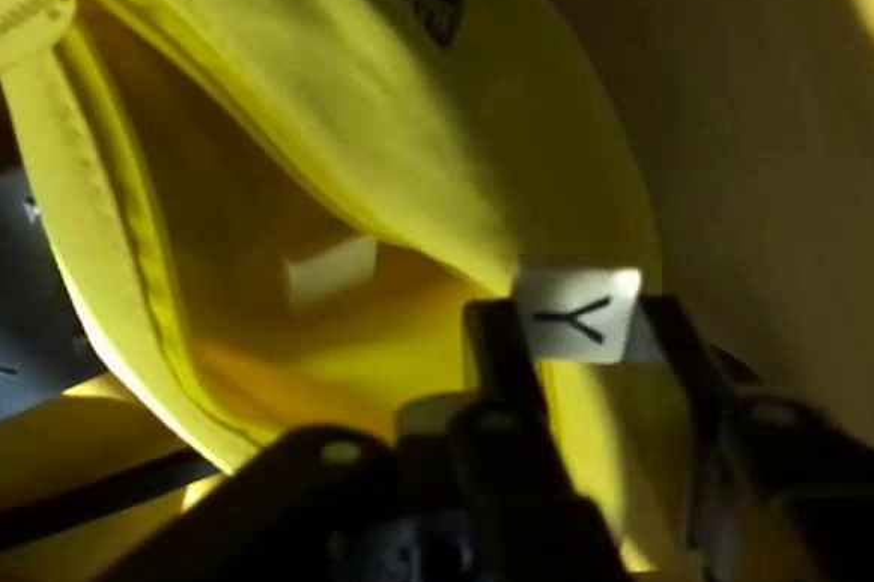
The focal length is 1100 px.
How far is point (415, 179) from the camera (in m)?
0.164
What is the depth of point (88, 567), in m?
0.232
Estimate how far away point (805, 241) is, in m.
0.295
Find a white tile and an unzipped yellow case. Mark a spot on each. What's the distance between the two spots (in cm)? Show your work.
White tile: at (578, 315), depth ~ 16.4 cm
Unzipped yellow case: at (373, 97), depth ~ 16.1 cm
Difference across the image ~ 4.4 cm
Depth difference = 16.4 - 16.1 = 0.3 cm
Total distance = sqrt(difference across the image**2 + depth difference**2) = sqrt(4.4**2 + 0.3**2) = 4.4 cm
